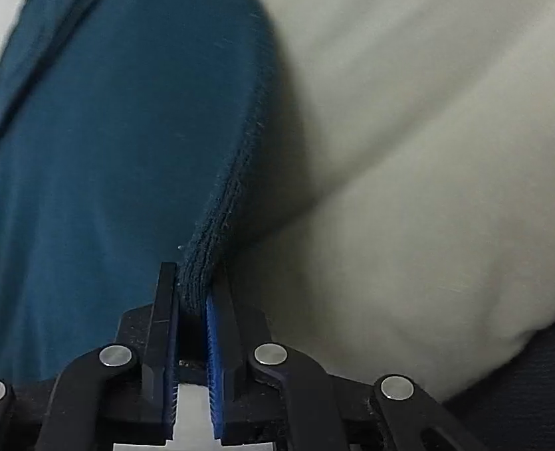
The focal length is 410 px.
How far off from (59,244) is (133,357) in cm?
26.2

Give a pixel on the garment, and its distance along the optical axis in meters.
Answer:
(121,112), 0.262 meters

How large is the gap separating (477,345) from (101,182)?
0.248 meters

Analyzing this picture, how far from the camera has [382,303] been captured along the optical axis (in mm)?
152

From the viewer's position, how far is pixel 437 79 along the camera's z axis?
0.140 metres

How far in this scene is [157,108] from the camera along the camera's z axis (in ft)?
0.779

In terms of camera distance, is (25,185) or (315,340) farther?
(25,185)

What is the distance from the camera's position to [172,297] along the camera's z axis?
0.110 m

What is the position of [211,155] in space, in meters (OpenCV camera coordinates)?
(-0.034, -0.035, 0.205)

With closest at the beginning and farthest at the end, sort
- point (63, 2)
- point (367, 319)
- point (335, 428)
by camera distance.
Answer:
point (335, 428) → point (367, 319) → point (63, 2)

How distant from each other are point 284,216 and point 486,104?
96 millimetres

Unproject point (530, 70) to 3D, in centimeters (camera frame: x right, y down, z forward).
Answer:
(9.2, -4.8, 11.7)

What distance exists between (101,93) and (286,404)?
28.5 centimetres

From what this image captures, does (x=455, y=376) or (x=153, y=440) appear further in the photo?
(x=455, y=376)

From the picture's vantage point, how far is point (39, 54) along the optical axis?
365 mm

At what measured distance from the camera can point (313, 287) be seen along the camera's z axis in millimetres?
171

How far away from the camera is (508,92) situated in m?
0.123

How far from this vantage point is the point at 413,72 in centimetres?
14.5
